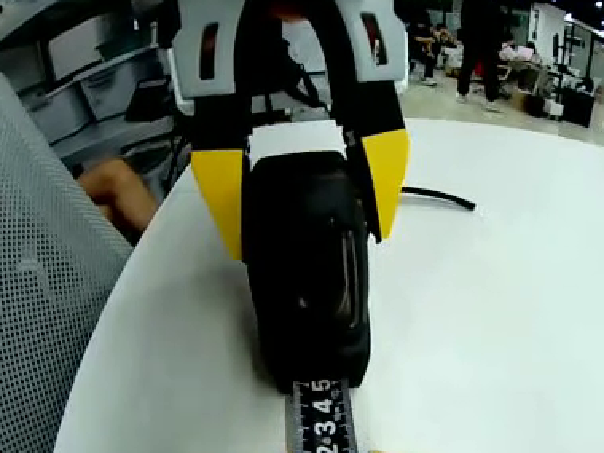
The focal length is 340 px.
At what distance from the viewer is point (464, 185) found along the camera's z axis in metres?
0.293

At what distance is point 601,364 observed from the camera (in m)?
0.123

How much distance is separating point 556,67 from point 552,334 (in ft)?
17.090

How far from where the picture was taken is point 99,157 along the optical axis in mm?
1025

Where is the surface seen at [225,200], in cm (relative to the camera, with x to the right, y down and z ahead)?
(-3.1, -1.1, 13.6)

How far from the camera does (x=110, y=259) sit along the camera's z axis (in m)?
0.238

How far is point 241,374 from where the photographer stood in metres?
0.150

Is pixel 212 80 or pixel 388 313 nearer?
pixel 212 80

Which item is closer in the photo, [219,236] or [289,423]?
[289,423]

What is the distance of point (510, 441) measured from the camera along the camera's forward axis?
103mm

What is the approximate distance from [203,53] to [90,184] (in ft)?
2.937

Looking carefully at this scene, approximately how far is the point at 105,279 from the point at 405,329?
21.7 centimetres

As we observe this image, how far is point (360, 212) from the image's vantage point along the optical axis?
12.3cm

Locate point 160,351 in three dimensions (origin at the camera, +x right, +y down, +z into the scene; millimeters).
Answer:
(-80, 65, 166)

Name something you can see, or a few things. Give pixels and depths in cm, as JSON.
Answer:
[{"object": "case", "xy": [309, 278], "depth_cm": 11.6}, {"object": "blade", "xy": [325, 447], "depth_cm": 10.2}, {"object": "thin black strap", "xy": [456, 200], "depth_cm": 25.8}]

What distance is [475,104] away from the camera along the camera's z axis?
11.447 feet

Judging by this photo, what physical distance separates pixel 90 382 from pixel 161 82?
1.038 meters

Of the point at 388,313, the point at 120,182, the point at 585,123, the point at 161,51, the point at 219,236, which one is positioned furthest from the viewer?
the point at 585,123
